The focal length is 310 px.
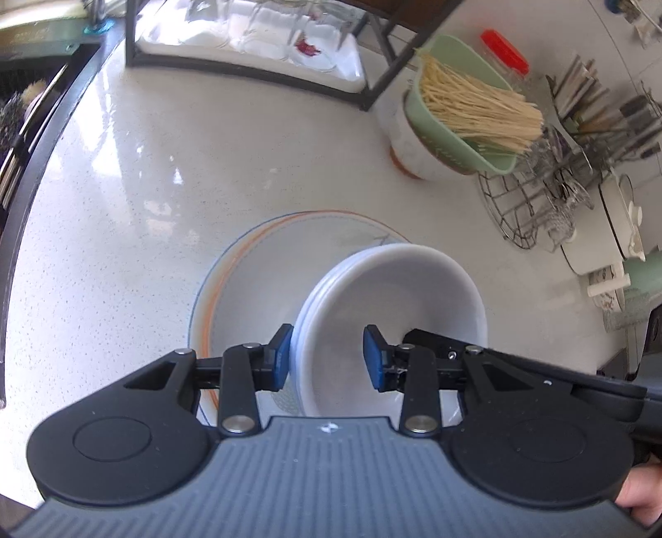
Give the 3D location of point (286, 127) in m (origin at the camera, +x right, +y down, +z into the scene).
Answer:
(-0.044, -0.131, 0.287)

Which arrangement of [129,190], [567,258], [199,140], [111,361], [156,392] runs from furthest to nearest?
[567,258]
[199,140]
[129,190]
[111,361]
[156,392]

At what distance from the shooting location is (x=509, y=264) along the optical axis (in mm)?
392

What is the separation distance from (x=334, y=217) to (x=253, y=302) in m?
0.08

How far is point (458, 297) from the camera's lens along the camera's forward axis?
179 mm

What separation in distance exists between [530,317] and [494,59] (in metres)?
0.38

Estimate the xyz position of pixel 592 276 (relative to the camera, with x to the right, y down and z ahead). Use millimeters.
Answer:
(658, 43, 575)

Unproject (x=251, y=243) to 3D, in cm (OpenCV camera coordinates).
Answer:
(-4.7, -0.9, 18.1)

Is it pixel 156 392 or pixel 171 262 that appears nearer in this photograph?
pixel 156 392

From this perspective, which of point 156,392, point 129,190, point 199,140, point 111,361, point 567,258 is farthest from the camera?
point 567,258

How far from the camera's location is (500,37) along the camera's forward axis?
32.0 centimetres

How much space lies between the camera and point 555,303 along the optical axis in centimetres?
44.1

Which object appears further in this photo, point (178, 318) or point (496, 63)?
point (496, 63)

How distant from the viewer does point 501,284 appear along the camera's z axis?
14.46 inches

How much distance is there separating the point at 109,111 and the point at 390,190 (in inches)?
11.77

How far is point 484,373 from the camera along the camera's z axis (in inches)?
3.17

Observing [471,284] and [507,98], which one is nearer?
[471,284]

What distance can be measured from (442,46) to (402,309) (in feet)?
0.88

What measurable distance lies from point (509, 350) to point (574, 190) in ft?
0.82

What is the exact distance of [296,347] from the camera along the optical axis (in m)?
0.13

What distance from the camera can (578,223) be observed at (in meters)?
0.48

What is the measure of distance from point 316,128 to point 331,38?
133mm

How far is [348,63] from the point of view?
341 mm
